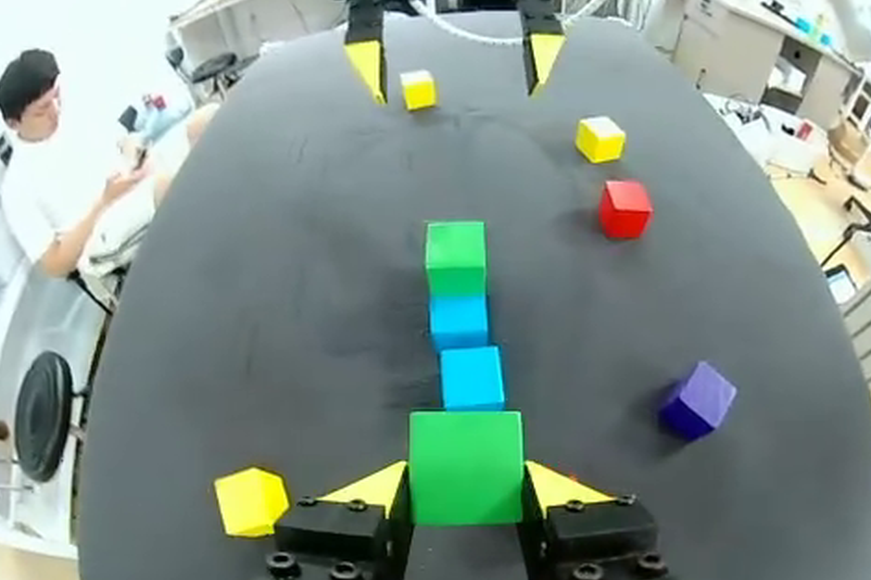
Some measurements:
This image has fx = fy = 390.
How broad is the green cube @ (464, 462)? Reply in plain English.

That'd be about 3.2 centimeters.

Who is nearer to the camera, the green cube @ (464, 462) or the yellow cube @ (249, 501)? Reply in plain English.

The green cube, it seems.

